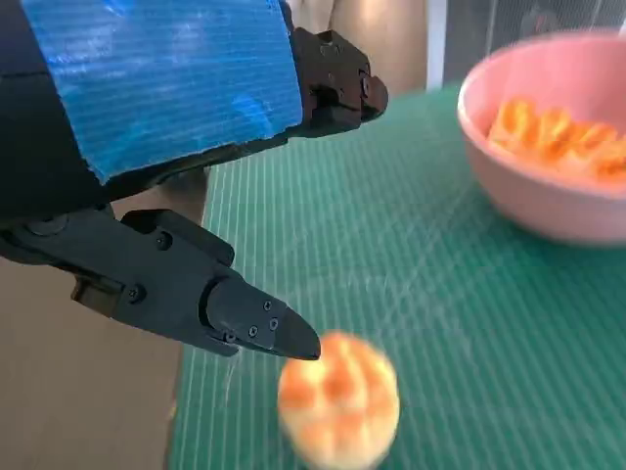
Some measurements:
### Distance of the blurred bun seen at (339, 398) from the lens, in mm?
Depth: 202 millimetres.

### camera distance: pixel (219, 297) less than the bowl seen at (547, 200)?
yes

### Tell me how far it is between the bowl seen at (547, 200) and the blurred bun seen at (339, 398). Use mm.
Around 172 millimetres.

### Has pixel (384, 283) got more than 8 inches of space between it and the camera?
yes

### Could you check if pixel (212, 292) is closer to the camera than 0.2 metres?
yes

